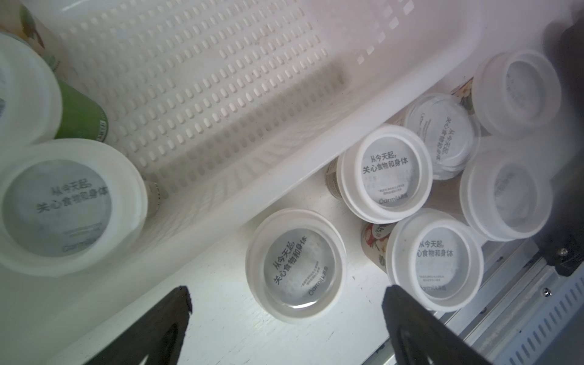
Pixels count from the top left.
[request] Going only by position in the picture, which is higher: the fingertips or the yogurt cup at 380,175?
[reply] In the picture, the yogurt cup at 380,175 appears higher than the fingertips.
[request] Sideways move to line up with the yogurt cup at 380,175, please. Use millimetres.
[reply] Something like 70 mm to the right.
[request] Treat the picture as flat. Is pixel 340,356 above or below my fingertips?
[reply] In the picture, pixel 340,356 is below the fingertips.
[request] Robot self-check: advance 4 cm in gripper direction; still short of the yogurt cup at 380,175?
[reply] Yep.
